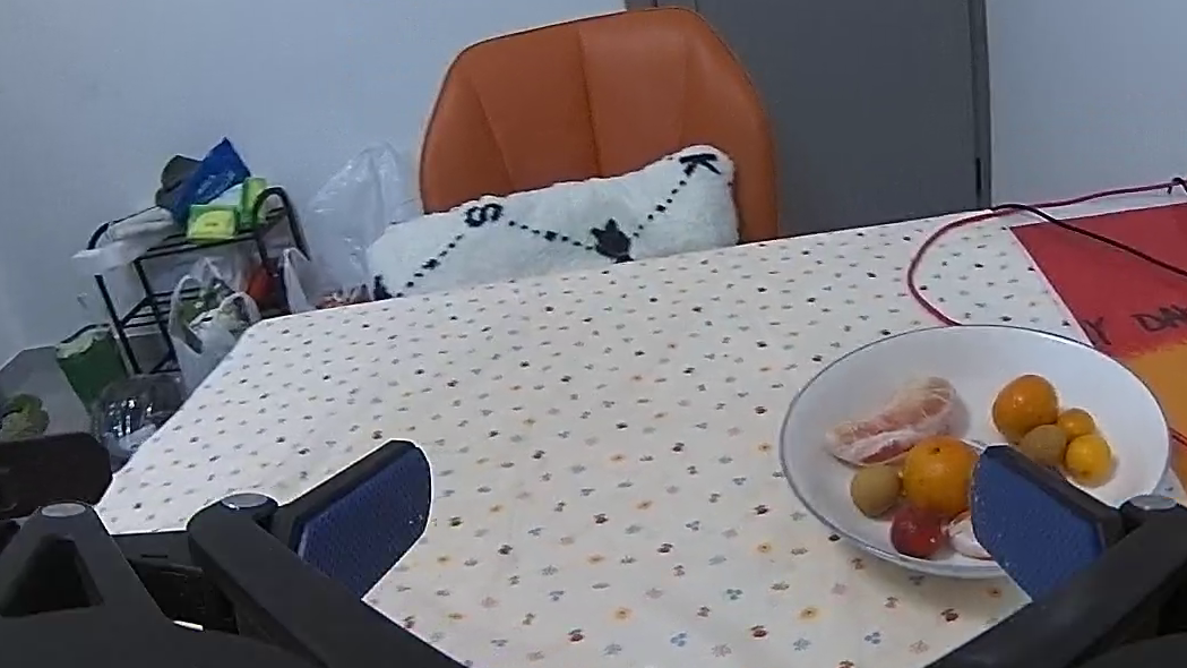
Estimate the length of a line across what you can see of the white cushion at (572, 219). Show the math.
Real size ≈ 47.6 cm
Opposite edges: (366, 254), (733, 192)
Size in pixels = √((733 - 366)² + (254 - 192)²) = 372 px
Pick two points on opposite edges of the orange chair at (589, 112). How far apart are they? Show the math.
Real size ≈ 45.3 cm
Opposite edges: (435, 98), (771, 129)
Size in pixels = √((771 - 435)² + (129 - 98)²) = 337 px
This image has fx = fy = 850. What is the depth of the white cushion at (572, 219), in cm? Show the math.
Distance from the camera = focal length · real size / size in pixels = 850 · 47.6 / 372 = 108.8 cm
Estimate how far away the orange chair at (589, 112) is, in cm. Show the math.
Distance from the camera = focal length · real size / size in pixels = 850 · 45.3 / 337 = 114.3 cm
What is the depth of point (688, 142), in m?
1.136
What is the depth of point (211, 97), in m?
2.002
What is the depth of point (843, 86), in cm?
207.2
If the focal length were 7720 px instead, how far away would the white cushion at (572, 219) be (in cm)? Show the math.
Distance from the camera = focal length · real size / size in pixels = 7720 · 47.6 / 372 = 987.8 cm
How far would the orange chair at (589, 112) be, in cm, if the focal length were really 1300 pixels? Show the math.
Distance from the camera = focal length · real size / size in pixels = 1300 · 45.3 / 337 = 174.7 cm
